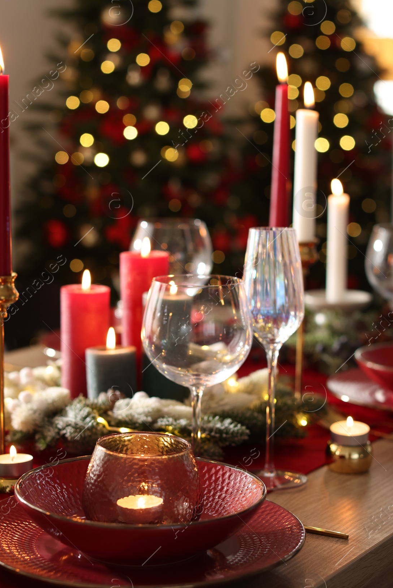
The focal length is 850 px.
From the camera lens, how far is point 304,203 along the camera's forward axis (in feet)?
3.68

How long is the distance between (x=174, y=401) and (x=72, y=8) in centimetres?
295

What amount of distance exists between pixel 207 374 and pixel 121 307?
370mm

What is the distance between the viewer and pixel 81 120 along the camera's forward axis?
3.30 metres

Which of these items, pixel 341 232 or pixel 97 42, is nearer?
pixel 341 232

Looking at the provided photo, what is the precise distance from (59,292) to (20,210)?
1.98m

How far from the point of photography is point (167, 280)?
0.82 meters

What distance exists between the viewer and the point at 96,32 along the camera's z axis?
11.0 feet

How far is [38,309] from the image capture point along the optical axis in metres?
1.58

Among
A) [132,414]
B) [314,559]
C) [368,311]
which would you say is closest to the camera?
[314,559]

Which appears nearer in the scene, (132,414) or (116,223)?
(132,414)

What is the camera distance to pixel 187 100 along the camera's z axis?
134 inches

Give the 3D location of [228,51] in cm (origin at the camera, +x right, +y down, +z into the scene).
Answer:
(13, -102, 360)

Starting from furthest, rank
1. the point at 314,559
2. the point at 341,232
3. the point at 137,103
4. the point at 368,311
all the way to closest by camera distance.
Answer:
the point at 137,103, the point at 368,311, the point at 341,232, the point at 314,559

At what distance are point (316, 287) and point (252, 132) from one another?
33.5 inches

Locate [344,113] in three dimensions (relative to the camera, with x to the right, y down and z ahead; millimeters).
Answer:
(661, -809, 3809)

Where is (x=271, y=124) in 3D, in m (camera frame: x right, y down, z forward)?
(0.34, -0.78, 3.94)

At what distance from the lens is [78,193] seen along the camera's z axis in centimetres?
340

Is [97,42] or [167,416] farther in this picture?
[97,42]

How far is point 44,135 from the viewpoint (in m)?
3.72

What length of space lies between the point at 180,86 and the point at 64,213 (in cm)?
68

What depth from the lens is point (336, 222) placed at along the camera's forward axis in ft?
4.41

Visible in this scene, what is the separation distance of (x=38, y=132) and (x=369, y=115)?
1.47 m
